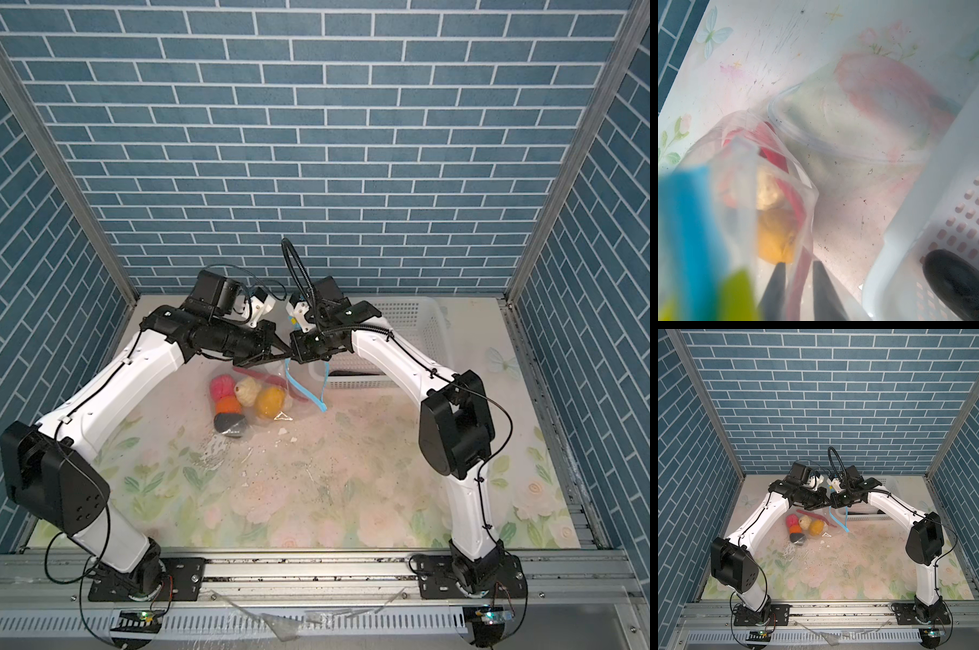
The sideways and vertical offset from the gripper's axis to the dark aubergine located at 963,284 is fifteen centimetres to the right and seven centimetres down.
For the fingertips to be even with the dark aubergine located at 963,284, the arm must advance four centimetres.
